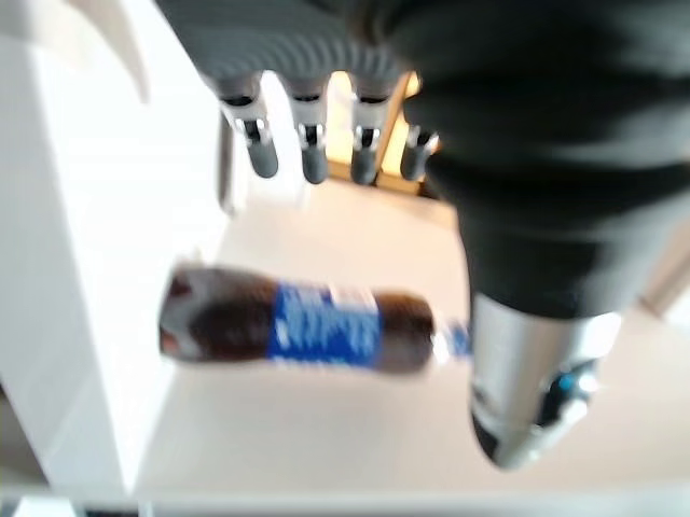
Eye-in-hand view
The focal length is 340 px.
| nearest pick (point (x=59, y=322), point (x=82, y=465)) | point (x=59, y=322) |
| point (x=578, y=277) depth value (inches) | 2.6 |
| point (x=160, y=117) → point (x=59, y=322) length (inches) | 4.3 |
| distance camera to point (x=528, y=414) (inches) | 3.5 |
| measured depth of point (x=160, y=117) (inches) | 6.9 |
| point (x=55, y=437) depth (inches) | 6.8 |
